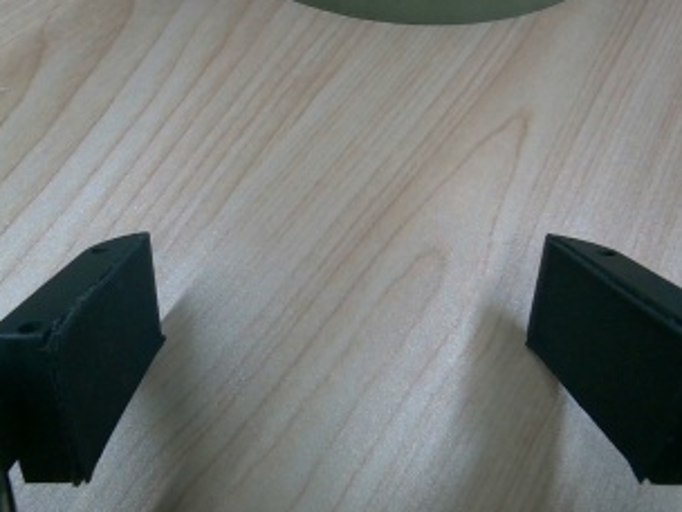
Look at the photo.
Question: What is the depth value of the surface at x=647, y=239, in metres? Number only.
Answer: 0.118

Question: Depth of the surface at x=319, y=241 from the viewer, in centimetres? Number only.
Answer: 11.2

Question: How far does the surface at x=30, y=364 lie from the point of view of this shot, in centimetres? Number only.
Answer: 5.8

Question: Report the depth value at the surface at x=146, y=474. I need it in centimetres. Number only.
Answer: 8.7

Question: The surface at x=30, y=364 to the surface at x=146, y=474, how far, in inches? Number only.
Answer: 1.6

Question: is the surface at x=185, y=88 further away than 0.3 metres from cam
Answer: no

